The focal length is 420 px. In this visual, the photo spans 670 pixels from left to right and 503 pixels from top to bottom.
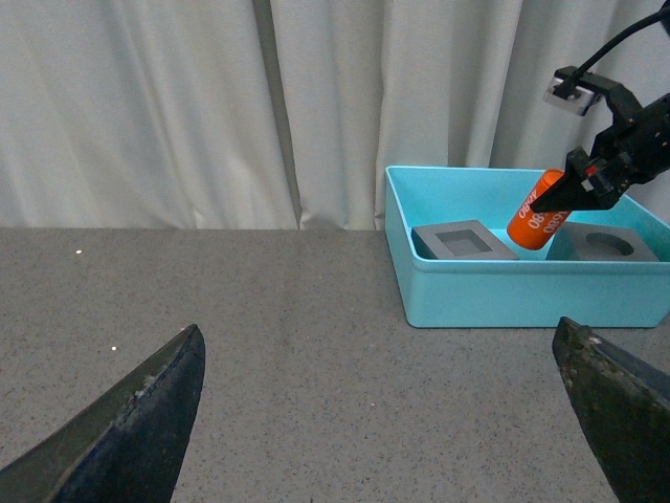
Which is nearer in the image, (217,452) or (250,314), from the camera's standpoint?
(217,452)

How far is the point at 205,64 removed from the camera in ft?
1.720

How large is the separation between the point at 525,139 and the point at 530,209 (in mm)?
192

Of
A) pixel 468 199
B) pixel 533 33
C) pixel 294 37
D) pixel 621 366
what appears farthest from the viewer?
pixel 468 199

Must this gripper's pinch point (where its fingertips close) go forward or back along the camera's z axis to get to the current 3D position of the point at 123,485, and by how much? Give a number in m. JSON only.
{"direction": "back", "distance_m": 0.034}

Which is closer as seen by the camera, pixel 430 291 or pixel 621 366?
pixel 621 366

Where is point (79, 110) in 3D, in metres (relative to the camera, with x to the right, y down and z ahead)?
(-0.330, -0.191, 0.536)

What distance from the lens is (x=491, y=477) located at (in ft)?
1.108

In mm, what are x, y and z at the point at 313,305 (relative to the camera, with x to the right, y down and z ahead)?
(-26, 58, 512)

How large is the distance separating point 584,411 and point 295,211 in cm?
57.7

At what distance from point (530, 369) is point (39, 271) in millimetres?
618

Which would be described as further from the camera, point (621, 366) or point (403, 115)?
point (403, 115)

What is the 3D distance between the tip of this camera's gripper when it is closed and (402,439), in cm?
30.3

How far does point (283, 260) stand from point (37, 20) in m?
0.405

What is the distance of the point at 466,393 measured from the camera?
0.408 meters

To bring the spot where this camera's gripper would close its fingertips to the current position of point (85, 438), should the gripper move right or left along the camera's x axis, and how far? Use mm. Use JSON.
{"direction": "left", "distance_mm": 49}

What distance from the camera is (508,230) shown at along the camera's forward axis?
1.689 ft

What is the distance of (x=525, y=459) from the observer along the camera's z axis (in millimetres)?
351

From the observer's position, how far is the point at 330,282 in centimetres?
55.1

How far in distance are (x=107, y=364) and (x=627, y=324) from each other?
1.905 ft

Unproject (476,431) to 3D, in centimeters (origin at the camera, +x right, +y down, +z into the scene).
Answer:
(12.8, 15.5, 37.3)

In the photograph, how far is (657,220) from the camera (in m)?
0.503

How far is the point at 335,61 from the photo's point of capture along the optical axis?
526 mm

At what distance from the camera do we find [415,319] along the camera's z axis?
1.554ft

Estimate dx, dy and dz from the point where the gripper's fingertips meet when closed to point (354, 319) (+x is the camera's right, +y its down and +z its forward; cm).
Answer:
(1.3, 5.4, 39.2)

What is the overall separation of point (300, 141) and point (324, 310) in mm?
226

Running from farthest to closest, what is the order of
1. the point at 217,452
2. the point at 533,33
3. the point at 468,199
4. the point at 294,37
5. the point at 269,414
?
the point at 468,199 > the point at 533,33 > the point at 294,37 > the point at 269,414 > the point at 217,452
